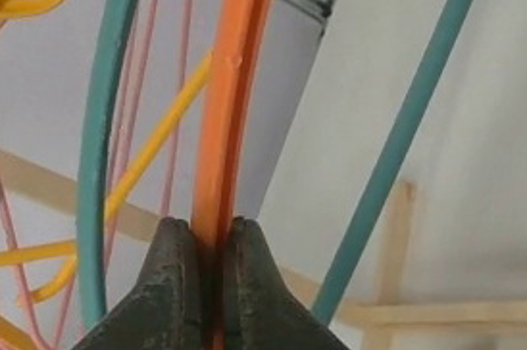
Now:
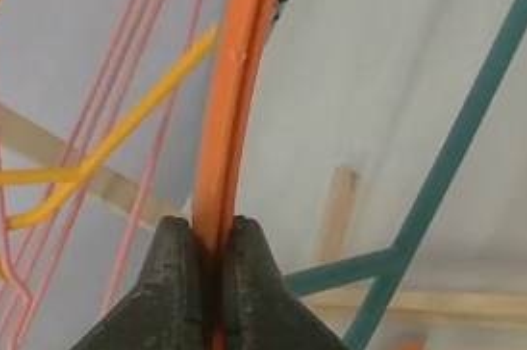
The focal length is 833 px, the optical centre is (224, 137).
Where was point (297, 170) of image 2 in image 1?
[353, 185]
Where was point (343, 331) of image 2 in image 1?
[410, 346]
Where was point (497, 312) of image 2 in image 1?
out of view
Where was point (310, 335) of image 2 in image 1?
on the gripper
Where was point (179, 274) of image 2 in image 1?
on the gripper
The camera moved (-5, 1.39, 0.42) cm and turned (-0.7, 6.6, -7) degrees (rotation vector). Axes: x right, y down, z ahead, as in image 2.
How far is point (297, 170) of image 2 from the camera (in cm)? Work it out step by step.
Match in image 1: (353, 185)
Lens distortion: small
Without the rotation = (353, 185) rotated by (0.7, -6.6, 7) degrees = (250, 184)
Parallax in x = 250 − 297 = -47 px
Pixels from centre = 250 − 224 = 26 px
Depth = (focal length × move right − pixels from centre × move ahead) / parallax = (833 × (-5) − 26 × 0.42) / (-47) = (-4165 − 10.92) / (-47) = -4175.92 / (-47) = 88.8 cm
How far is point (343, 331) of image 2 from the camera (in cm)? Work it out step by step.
Match in image 1: (410, 346)
Lens distortion: small
Without the rotation = (410, 346) rotated by (0.7, -6.6, 7) degrees = (286, 347)
Parallax in x = 286 − 343 = -57 px
Pixels from centre = 286 − 224 = 62 px
Depth = (focal length × move right − pixels from centre × move ahead) / parallax = (833 × (-5) − 62 × 0.42) / (-57) = (-4165 − 26.04) / (-57) = -4191.04 / (-57) = 73.5 cm
